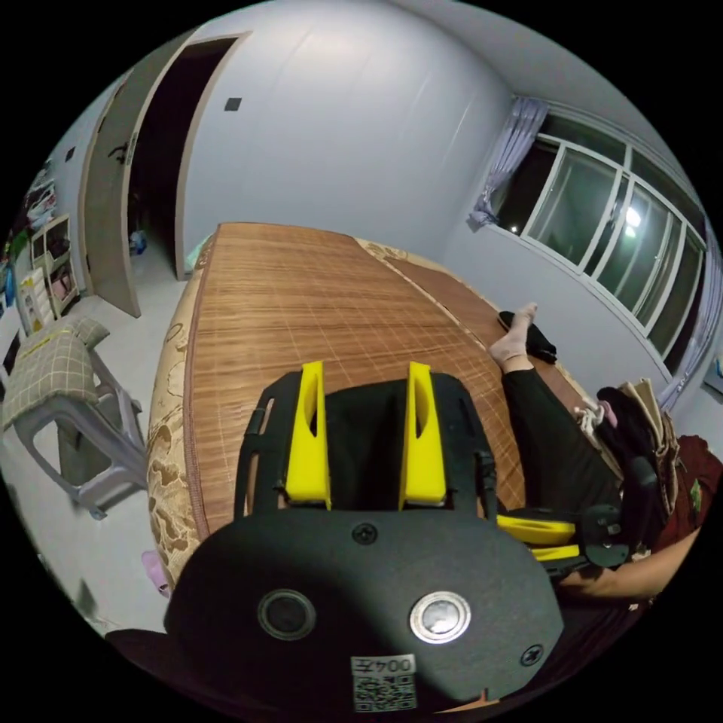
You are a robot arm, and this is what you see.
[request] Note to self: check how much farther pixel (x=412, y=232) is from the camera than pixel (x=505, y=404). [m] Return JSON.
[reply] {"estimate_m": 1.7}
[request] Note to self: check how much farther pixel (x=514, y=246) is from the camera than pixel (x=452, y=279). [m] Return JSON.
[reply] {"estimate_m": 0.3}
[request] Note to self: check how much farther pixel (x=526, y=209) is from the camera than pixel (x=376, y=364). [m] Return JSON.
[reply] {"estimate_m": 1.2}
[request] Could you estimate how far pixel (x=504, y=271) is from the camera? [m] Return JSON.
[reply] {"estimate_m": 2.1}
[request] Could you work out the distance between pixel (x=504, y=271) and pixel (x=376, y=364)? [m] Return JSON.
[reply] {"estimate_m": 2.5}
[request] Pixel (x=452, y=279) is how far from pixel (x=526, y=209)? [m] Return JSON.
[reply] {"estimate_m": 1.8}
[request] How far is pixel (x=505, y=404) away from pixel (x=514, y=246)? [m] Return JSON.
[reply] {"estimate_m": 2.4}
